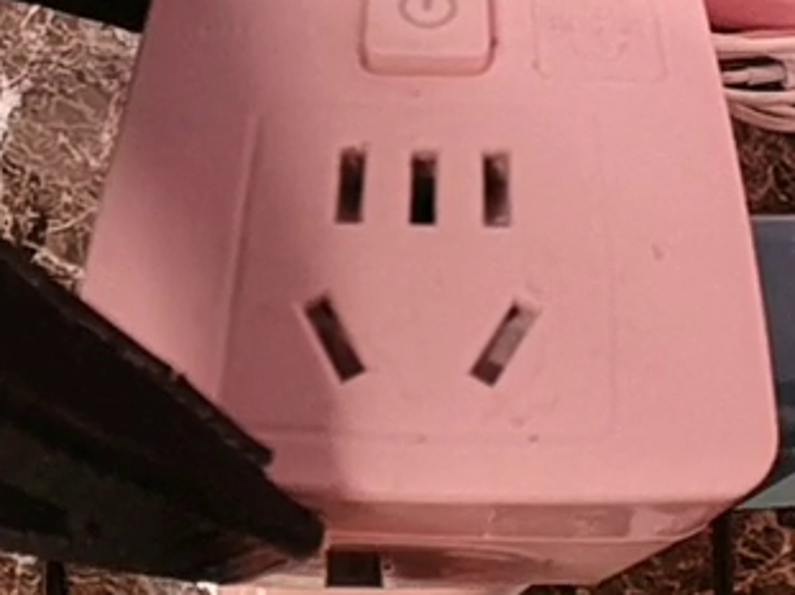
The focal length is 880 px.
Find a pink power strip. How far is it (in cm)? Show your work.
Pixel: (423, 220)
Edges: (88, 263), (755, 263)
Size in pixels = 755 - 88 = 667 px
Real size ~ 5.7 cm
Depth = focal length * real size / size in pixels = 880 * 5.7 / 667 = 7.5 cm
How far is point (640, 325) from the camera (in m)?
0.067
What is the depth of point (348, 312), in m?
0.070
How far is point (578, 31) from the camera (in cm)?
8.1
